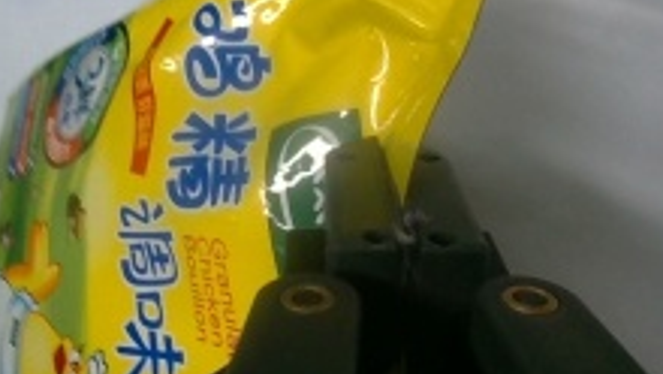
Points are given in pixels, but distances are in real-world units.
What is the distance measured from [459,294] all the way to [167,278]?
76mm

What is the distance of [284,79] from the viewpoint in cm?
12.2

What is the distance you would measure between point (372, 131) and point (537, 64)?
0.080m

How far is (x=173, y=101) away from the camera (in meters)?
0.138

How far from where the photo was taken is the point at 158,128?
141 millimetres

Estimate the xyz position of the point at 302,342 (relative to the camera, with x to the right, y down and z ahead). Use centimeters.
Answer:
(-0.3, 1.5, 6.6)

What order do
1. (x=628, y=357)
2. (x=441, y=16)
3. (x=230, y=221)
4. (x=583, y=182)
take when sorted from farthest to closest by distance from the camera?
(x=583, y=182) > (x=230, y=221) > (x=441, y=16) > (x=628, y=357)

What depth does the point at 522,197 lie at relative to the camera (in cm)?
16.2

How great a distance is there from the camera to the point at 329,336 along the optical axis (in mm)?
67

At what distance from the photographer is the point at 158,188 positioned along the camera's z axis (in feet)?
0.463

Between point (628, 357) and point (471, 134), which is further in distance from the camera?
point (471, 134)

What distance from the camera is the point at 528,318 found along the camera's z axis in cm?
7.0

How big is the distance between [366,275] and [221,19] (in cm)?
7.1

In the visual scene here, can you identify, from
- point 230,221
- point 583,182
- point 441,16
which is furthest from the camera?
point 583,182

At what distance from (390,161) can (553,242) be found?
67mm

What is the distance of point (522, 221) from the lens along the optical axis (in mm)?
161

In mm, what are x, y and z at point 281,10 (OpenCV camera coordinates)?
(-9, -33, 121)

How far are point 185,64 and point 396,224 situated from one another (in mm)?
69

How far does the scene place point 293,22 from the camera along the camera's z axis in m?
0.120

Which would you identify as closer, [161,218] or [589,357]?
[589,357]

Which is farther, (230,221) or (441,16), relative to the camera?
(230,221)

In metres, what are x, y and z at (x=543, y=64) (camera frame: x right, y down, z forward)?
(0.055, -0.032, 0.171)
